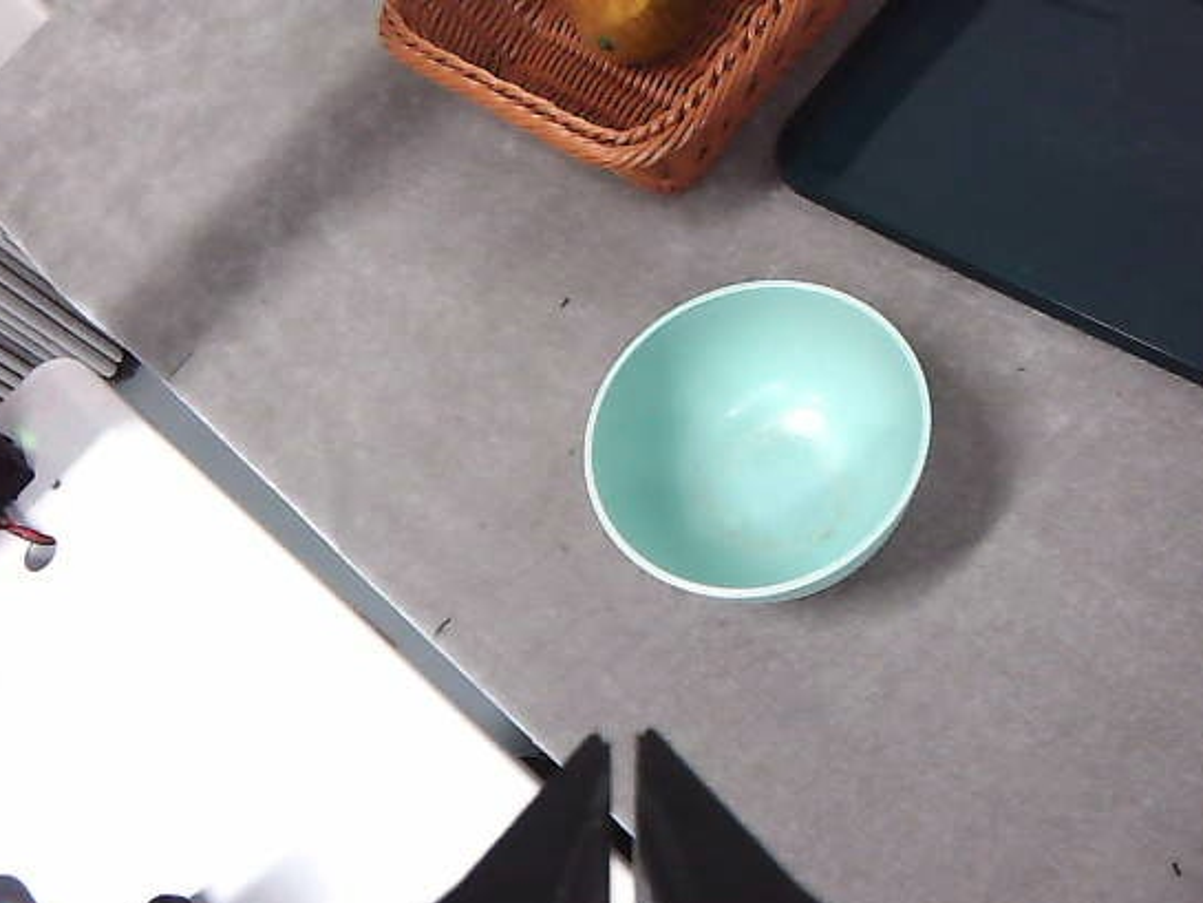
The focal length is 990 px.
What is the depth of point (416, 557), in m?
0.426
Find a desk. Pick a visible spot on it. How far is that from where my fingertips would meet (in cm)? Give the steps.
Where the fingertips would meet: at (626, 765), depth ≈ 12.3 cm
Desk: at (1042, 731), depth ≈ 32.8 cm
Forward = object depth − fingertip depth = 32.8 − 12.3 = 20.5 cm
Right of the fingertips ≈ 13.8 cm
Down from the fingertips ≈ 3.8 cm
Total distance = √(forward² + right² + down²) = √(20.5² + 13.8² + 3.8²) = 25.0 cm
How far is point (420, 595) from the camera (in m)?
0.418
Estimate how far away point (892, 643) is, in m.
0.354
